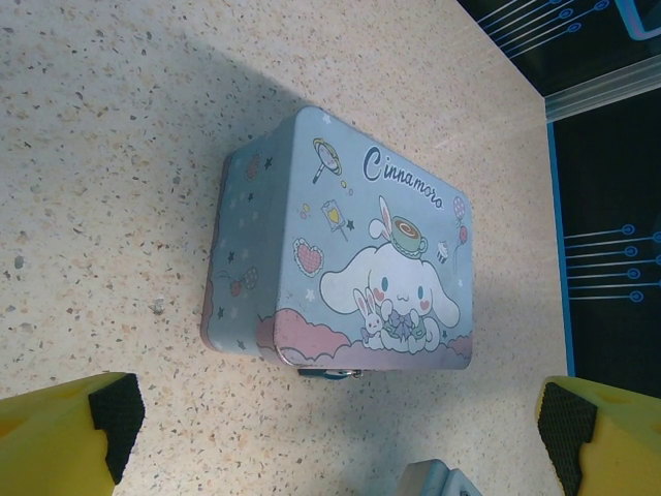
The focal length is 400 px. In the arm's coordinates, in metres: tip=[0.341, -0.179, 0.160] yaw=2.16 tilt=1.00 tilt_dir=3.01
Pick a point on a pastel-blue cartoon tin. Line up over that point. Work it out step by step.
Pastel-blue cartoon tin: pixel (341, 252)
Where the gripper would land: (120, 361)
Gap right in the image ~ 0.076 m
Gap up in the image ~ 0.055 m
Image right, in the arm's axes = (cos(yaw), sin(yaw)) = (cos(2.16), sin(2.16)) = (-0.556, 0.831)
Image up, in the arm's axes = (-sin(yaw), cos(yaw)) = (-0.831, -0.556)
Move = gap right * image right + gap up * image up = 0.076 * (-0.556, 0.831) + 0.055 * (-0.831, -0.556) = (-0.088, 0.033) m
Goal = tip + move = (0.341, -0.179) + (-0.088, 0.033) = (0.253, -0.146) m
Distance to move = sqrt((-0.088)**2 + 0.033**2) = 0.094 m
Lined up before the move (within 0.02 m)? 0.094 >= 0.02, so no
